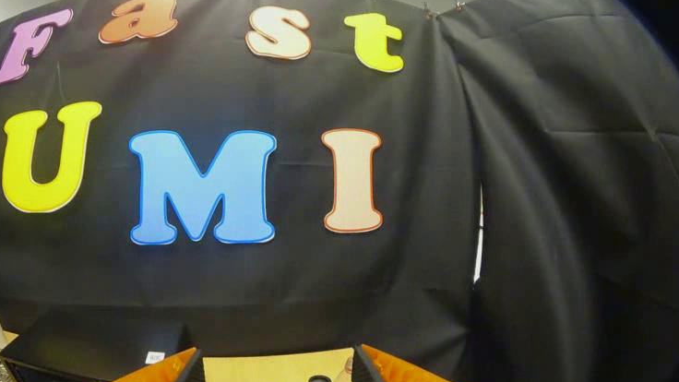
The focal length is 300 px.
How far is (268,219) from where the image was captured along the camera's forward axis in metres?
0.679

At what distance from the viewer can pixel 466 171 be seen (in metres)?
0.870

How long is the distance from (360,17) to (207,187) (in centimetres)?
80.3

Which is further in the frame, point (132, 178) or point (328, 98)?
point (328, 98)

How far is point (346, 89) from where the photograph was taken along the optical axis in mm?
783

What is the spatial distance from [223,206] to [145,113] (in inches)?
12.95

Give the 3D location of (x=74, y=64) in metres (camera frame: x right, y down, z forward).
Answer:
(-0.646, -0.427, 0.471)

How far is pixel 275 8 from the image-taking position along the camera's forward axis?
28.93 inches

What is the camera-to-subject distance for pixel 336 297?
725 millimetres

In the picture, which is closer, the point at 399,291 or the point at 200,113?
the point at 200,113

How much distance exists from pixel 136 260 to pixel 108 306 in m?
0.170

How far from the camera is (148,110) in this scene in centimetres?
58.0

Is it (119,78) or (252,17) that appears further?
(252,17)

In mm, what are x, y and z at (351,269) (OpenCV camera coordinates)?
(35, 228, 744)

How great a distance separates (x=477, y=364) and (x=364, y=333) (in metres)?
0.436

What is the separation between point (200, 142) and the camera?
629 millimetres

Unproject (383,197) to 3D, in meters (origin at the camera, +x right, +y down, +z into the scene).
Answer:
(0.118, 0.019, 0.793)

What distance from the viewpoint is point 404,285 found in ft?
2.616

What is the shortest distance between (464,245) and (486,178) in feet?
0.794

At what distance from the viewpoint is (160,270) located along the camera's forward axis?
57.7cm

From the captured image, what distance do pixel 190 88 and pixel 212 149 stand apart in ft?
0.640
